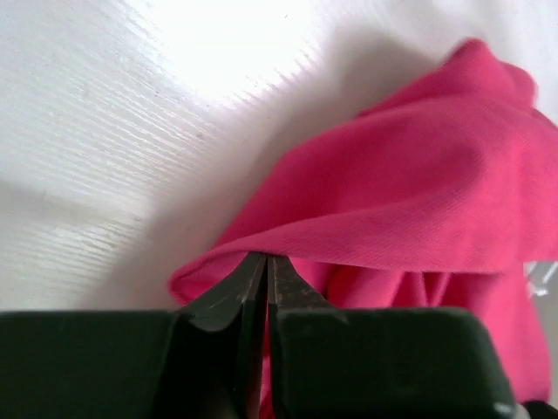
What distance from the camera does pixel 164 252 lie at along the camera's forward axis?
167 mm

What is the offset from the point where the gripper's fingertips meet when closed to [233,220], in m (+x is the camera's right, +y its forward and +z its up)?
(-0.018, 0.023, 0.013)

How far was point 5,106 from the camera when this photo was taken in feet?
0.37

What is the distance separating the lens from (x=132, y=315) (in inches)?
1.33

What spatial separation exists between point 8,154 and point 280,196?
0.351ft

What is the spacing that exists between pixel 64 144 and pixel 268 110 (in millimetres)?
89

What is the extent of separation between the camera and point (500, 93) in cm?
17.7

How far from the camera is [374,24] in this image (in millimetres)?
184

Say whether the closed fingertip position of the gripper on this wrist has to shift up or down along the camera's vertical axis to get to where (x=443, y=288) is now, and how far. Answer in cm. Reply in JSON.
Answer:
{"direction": "down", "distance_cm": 3.3}

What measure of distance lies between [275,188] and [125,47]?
0.09 m

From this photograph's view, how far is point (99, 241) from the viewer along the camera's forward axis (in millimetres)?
147

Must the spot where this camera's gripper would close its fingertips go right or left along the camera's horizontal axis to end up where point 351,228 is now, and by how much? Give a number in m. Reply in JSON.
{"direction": "right", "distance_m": 0.033}

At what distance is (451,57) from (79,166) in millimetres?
184

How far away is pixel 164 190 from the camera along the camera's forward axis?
154 millimetres

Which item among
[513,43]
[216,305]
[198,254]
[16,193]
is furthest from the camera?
[513,43]

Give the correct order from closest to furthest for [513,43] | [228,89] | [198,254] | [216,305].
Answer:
[216,305] < [228,89] < [198,254] < [513,43]

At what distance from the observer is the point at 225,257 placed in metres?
0.15

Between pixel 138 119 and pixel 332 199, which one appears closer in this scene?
pixel 138 119

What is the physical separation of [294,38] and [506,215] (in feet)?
0.42

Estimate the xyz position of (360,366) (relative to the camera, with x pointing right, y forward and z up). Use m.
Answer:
(0.007, 0.030, -0.014)

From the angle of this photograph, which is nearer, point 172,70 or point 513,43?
point 172,70

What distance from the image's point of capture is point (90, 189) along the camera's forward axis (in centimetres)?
13.7

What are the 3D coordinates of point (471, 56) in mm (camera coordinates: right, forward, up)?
(95, 169, 79)

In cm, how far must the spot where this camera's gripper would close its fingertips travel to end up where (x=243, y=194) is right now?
4.3

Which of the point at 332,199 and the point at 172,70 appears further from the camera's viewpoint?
the point at 332,199

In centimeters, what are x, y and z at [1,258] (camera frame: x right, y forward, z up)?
(-10.7, 12.9, -1.7)

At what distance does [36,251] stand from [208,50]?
108 mm
